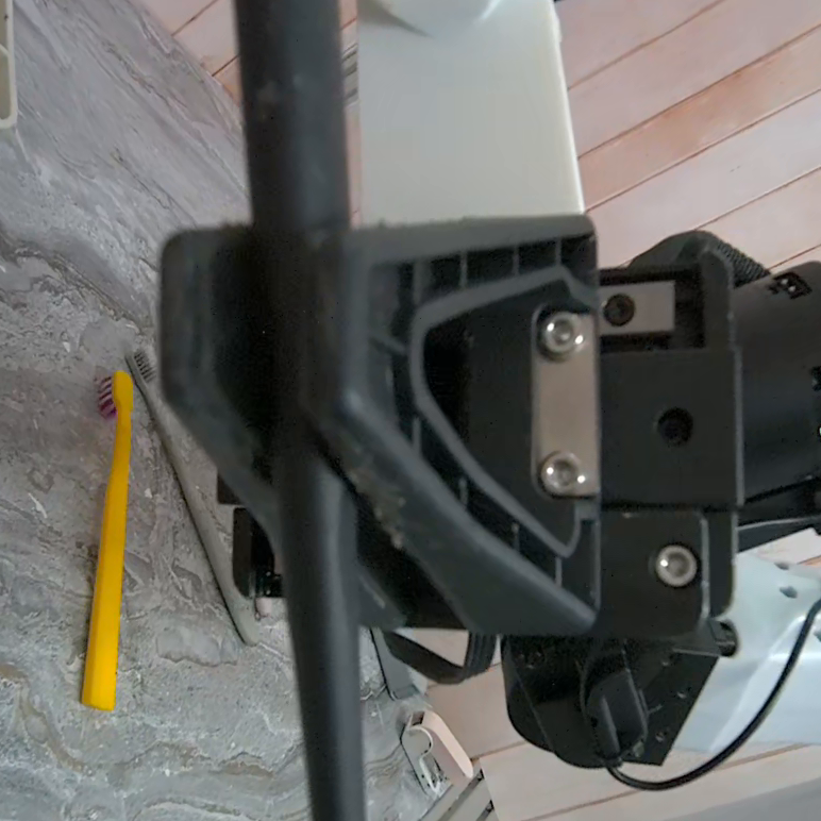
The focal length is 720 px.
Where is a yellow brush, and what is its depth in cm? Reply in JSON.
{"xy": [104, 630], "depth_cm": 32.9}
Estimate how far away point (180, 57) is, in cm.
67.7
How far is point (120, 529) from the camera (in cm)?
35.8
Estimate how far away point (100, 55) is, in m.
0.54
